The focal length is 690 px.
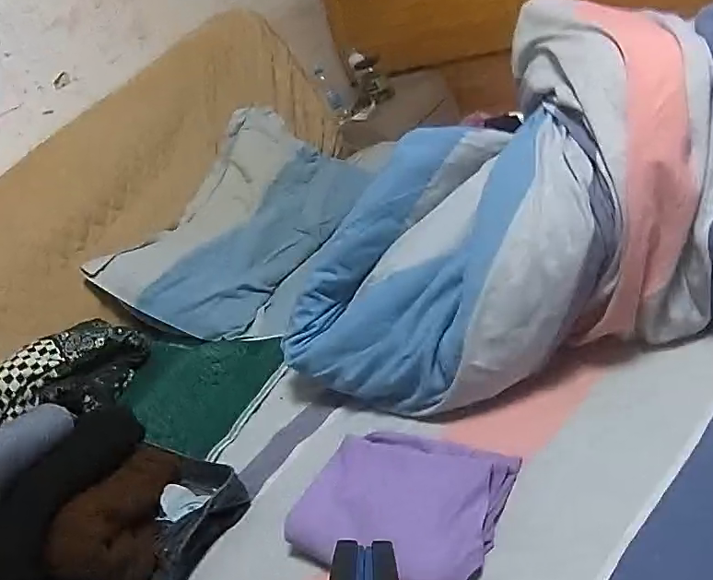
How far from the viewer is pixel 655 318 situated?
0.882 m

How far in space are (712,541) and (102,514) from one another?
73.4cm

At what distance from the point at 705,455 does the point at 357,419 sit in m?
0.508

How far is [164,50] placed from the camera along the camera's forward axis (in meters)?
2.015

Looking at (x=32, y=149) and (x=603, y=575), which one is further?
(x=32, y=149)

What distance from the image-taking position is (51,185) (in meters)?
1.519

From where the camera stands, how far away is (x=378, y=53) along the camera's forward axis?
2.693 m

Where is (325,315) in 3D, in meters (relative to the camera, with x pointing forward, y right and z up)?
(1.065, -0.048, -0.039)

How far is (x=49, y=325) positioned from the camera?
1402 millimetres

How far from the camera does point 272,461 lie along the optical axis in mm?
1017

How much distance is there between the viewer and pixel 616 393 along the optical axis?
0.866 meters

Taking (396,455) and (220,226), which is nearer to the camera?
(396,455)

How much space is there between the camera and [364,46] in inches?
106.25

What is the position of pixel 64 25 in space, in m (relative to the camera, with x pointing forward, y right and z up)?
(1.740, -0.821, 0.781)

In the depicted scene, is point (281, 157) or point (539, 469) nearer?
point (539, 469)

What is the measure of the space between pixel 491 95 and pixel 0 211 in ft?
6.126

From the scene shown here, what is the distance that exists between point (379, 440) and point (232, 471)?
23.8cm

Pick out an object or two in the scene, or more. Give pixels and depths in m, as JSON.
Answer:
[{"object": "folded purple garment", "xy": [402, 503], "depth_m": 0.784}, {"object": "rolled duvet", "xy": [688, 189], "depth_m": 0.817}]
